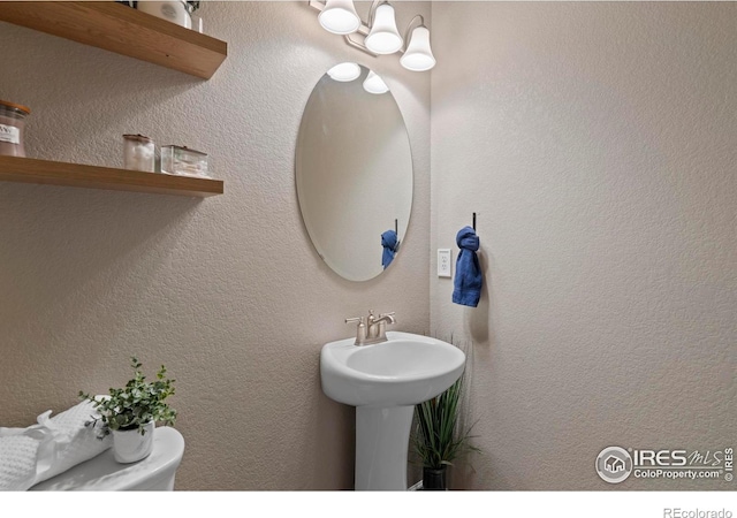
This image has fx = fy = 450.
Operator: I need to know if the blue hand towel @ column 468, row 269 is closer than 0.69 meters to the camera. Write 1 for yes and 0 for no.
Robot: 0
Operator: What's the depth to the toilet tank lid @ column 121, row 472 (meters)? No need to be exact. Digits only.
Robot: 0.98
